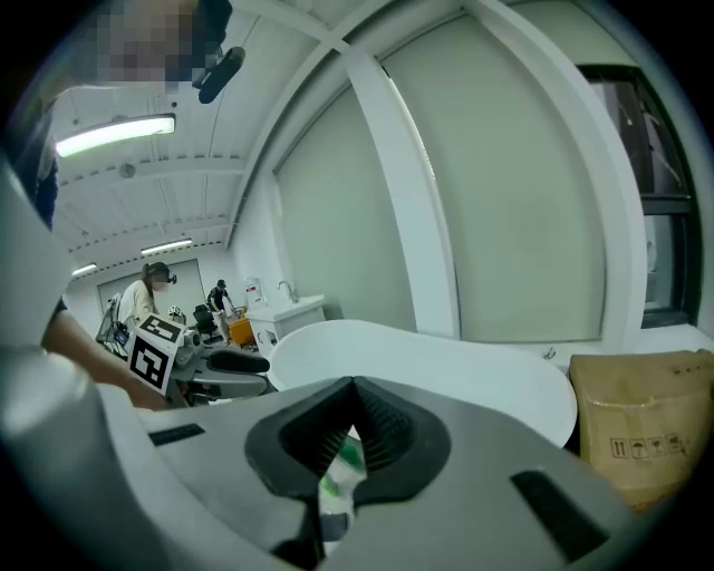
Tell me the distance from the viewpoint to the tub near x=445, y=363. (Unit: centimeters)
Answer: About 63.2 centimeters from the camera.
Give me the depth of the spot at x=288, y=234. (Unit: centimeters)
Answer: Estimated at 165.5 centimeters.
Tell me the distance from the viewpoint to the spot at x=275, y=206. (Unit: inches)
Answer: 64.0 inches, roughly.
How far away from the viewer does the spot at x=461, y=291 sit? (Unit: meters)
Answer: The depth is 0.782 meters.
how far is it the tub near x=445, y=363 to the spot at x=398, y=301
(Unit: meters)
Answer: ~0.463 meters
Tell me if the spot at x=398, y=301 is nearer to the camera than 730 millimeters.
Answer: No
